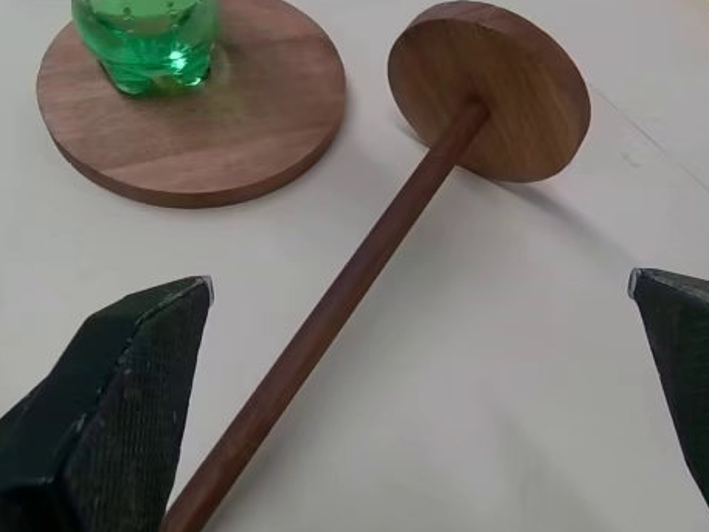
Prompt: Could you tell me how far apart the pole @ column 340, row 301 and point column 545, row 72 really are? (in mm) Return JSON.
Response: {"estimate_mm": 114}

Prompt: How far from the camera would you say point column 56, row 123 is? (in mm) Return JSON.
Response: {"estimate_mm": 264}

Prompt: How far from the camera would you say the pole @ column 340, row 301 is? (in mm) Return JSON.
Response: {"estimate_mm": 213}

